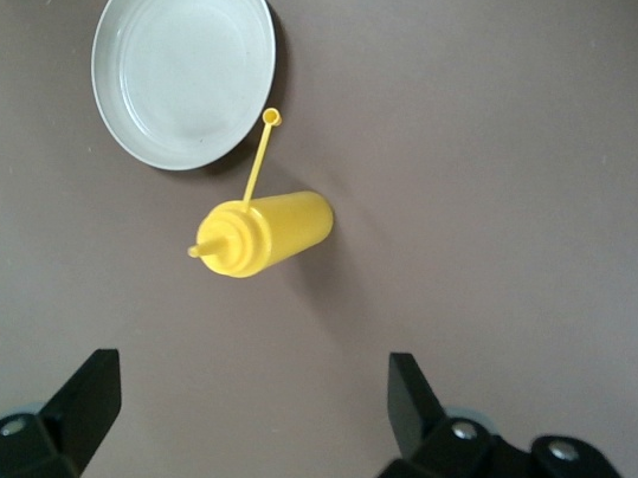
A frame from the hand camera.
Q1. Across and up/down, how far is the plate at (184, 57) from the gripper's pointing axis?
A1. 3 inches to the left and 6 inches up

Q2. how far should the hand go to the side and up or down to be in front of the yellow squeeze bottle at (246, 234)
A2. 0 inches to the left; 1 inch up

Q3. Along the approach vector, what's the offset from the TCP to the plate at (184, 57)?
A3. around 11 inches

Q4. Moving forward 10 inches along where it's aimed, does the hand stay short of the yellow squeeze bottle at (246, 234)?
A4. nope

